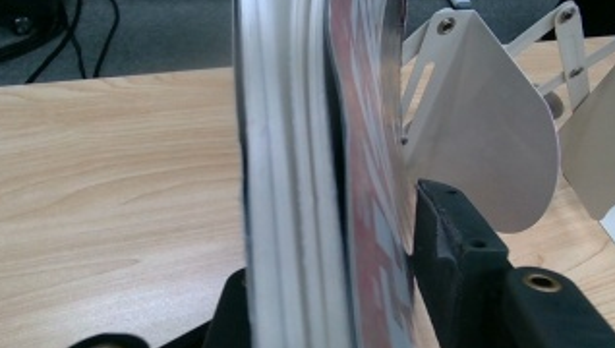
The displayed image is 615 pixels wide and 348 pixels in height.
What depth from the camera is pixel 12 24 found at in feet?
4.22

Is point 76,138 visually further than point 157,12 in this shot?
No

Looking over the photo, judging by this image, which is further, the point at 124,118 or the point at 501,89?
the point at 124,118

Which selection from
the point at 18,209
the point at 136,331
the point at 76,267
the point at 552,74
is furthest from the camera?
the point at 552,74

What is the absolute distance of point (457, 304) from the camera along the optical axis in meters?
0.08

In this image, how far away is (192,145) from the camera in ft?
1.12

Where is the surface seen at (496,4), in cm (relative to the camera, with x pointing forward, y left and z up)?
(167.3, -76.4, 68.5)

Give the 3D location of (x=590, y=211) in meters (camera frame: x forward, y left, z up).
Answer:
(0.311, -0.221, -0.029)

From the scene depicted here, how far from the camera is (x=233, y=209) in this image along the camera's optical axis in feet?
1.01

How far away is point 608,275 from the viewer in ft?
0.98

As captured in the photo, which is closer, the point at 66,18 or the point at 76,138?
the point at 76,138

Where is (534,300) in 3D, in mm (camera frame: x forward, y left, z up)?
(65, -37, -21)

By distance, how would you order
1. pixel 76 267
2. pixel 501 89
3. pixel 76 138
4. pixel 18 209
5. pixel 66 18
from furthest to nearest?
pixel 66 18
pixel 76 138
pixel 18 209
pixel 76 267
pixel 501 89

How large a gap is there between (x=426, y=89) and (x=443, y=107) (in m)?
0.01

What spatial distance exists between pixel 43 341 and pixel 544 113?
29.3 cm

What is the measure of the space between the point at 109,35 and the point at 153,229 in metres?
1.27

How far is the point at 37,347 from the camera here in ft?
0.82

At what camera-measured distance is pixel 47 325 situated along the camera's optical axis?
0.26 metres

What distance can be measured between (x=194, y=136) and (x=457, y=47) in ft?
0.71

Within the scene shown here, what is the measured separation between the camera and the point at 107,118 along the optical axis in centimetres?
35.0

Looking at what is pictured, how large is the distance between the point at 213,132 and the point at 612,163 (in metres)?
0.30

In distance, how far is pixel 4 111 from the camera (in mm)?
347

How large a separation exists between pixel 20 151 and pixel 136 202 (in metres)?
0.10
